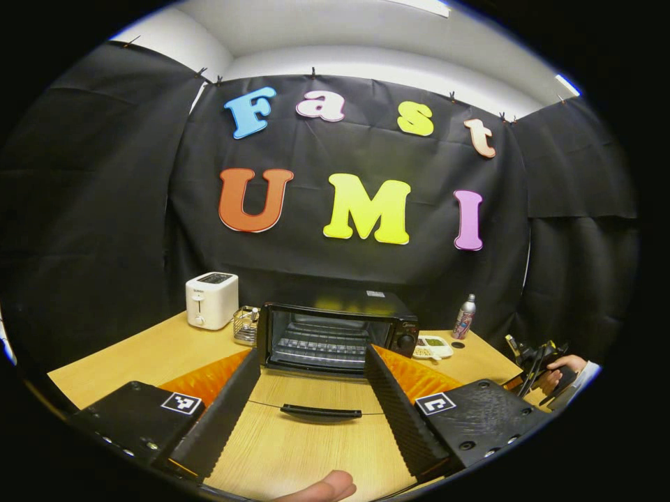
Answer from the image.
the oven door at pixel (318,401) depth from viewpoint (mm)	343
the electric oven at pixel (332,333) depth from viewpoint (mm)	595
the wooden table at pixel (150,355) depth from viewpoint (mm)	327
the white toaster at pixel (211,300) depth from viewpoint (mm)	536
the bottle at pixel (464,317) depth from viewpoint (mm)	649
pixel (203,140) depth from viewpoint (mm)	755
